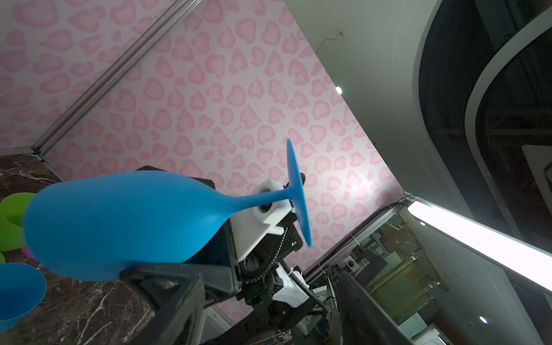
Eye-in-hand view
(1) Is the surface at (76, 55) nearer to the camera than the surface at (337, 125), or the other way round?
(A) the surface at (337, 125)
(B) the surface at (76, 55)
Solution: (B) the surface at (76, 55)
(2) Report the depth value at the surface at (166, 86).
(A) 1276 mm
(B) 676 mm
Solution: (B) 676 mm
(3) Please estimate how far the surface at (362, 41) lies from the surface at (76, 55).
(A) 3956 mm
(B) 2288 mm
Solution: (B) 2288 mm
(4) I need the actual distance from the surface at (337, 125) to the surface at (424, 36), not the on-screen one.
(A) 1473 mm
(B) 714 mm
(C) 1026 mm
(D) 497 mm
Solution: (A) 1473 mm
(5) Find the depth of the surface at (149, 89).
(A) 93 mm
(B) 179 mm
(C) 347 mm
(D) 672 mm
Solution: (D) 672 mm
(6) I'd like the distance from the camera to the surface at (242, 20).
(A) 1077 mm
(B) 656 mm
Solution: (B) 656 mm
